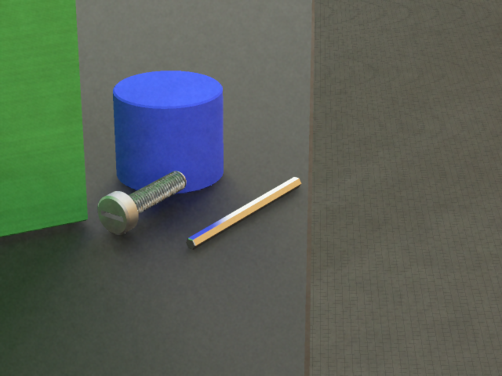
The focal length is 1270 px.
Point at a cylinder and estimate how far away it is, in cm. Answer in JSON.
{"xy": [169, 128], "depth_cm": 60.3}
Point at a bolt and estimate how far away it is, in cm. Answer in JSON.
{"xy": [128, 207], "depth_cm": 56.8}
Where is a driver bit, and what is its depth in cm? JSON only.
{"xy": [242, 213], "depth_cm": 58.8}
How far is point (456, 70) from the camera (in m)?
3.348
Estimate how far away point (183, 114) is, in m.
0.601
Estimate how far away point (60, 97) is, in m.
0.556
